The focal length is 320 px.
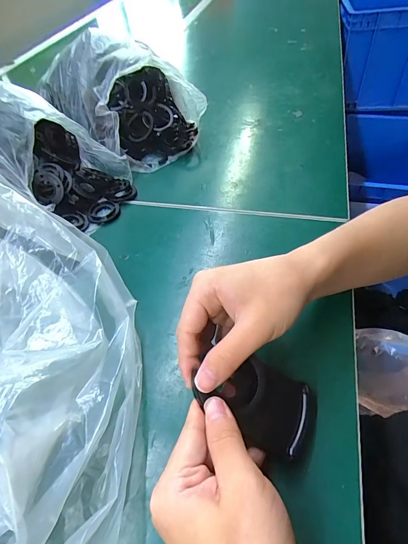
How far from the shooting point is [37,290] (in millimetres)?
316

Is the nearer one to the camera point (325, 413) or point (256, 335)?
point (256, 335)

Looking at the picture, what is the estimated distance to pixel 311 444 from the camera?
23.8cm

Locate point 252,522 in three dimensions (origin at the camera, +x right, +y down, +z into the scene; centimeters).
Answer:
(2.4, 12.3, 15.7)

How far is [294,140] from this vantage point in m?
0.507

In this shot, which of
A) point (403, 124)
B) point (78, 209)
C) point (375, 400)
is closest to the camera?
point (78, 209)

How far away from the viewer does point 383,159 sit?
1.124 m

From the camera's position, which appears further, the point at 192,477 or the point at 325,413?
the point at 325,413

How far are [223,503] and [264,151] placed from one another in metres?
0.459

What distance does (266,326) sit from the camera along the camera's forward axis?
215mm

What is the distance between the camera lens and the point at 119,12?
6.878 feet

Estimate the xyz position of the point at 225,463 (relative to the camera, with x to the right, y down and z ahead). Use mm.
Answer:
(12, 105, 177)

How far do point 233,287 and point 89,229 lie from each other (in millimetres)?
268

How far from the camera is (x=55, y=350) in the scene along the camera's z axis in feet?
0.851

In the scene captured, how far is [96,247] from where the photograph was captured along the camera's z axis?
332 mm

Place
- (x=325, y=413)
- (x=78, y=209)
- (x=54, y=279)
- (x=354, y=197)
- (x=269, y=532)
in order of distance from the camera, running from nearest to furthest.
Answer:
(x=269, y=532)
(x=325, y=413)
(x=54, y=279)
(x=78, y=209)
(x=354, y=197)

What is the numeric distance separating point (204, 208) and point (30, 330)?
0.252m

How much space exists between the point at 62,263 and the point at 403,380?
617mm

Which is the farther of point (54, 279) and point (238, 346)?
point (54, 279)

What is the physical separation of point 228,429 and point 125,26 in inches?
109.28

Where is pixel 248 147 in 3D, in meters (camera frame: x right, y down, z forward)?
(0.070, -0.196, 0.507)

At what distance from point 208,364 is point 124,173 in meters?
0.353

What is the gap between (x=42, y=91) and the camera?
0.547m
